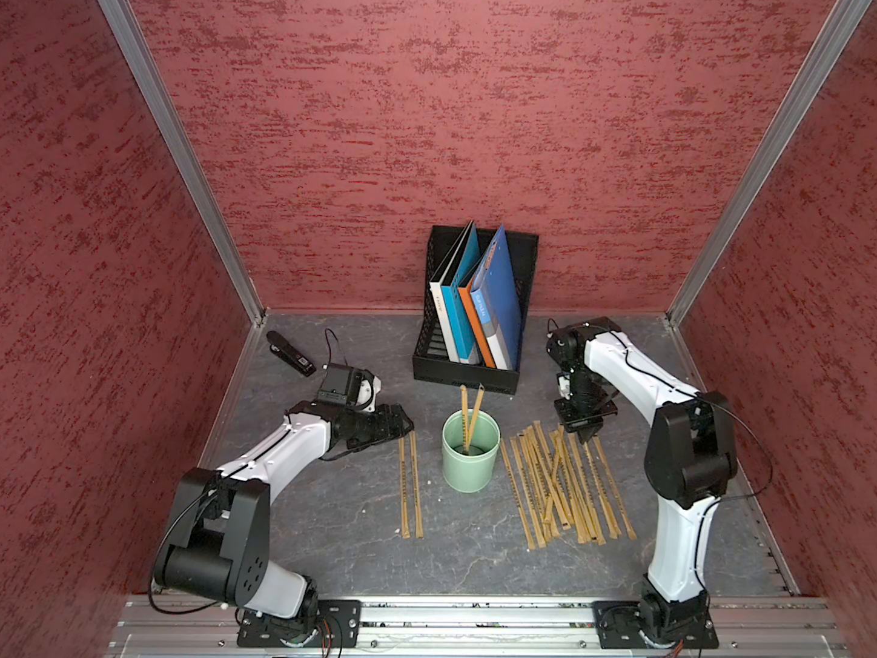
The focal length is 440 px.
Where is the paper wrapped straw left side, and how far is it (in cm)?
(419, 533), 85.4 cm
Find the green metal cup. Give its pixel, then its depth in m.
(473, 472), 0.867 m
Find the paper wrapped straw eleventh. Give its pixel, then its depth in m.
(565, 523), 0.849 m
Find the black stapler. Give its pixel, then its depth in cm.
(278, 344), 111.0 cm
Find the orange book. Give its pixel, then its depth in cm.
(464, 290), 86.9 cm
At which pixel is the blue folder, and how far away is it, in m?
(494, 279), 0.907 m
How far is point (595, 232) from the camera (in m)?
1.056
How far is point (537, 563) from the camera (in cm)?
82.3
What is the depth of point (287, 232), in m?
1.061
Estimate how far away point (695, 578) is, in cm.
63.1
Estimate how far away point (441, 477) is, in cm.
92.5
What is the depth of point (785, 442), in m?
0.870
